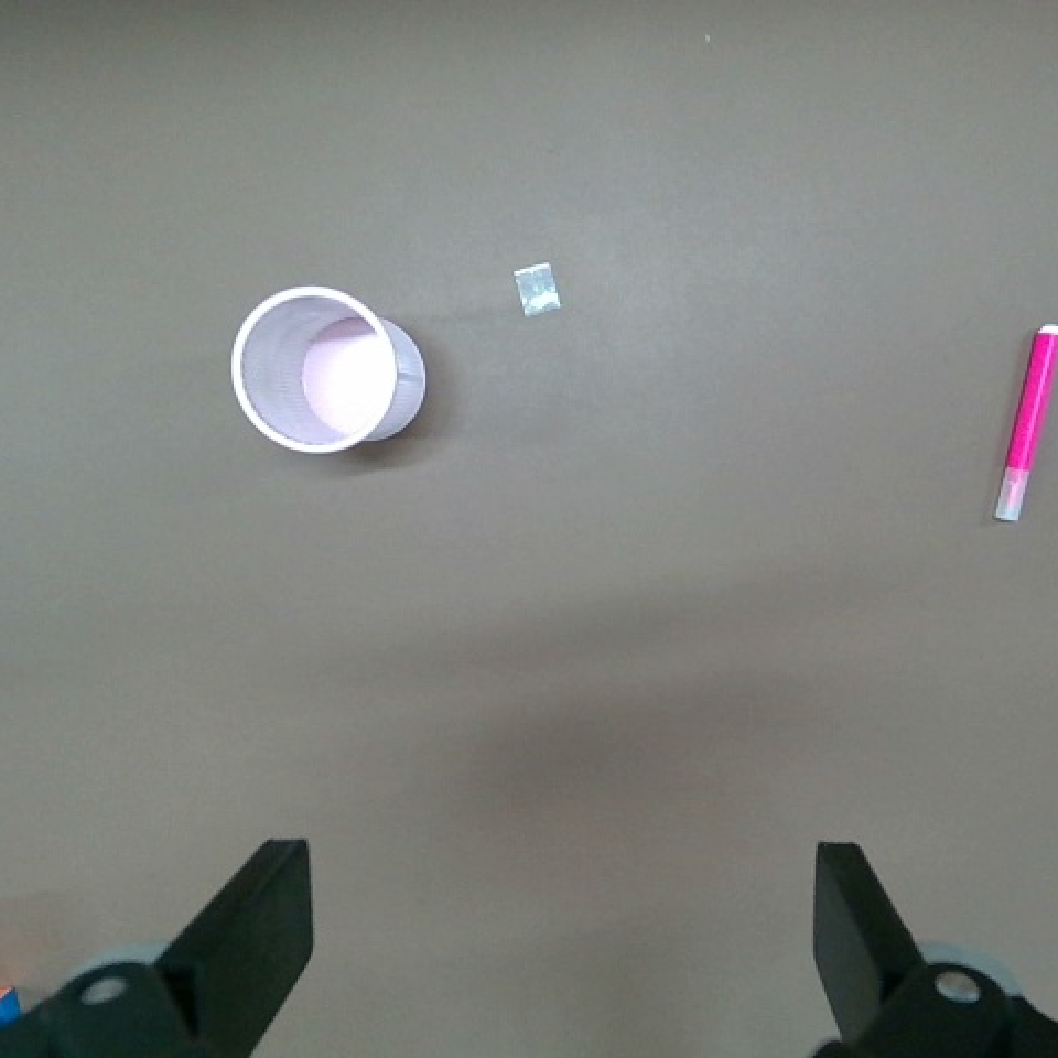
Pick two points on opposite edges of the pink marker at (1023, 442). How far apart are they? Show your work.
Actual span: about 13.0 cm
Endpoints: (1005, 518), (1053, 325)
Apparent span = sqrt((1053 - 1005)^2 + (518 - 325)^2) = 199 px
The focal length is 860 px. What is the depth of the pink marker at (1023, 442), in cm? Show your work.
Depth = focal length * actual span / apparent span = 860 * 13.0 / 199 = 56.2 cm
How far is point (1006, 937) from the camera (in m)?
0.63
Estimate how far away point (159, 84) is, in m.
0.53
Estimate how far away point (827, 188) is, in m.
0.55
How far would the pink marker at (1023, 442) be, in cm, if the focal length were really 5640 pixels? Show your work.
Depth = focal length * actual span / apparent span = 5640 * 13.0 / 199 = 368.4 cm
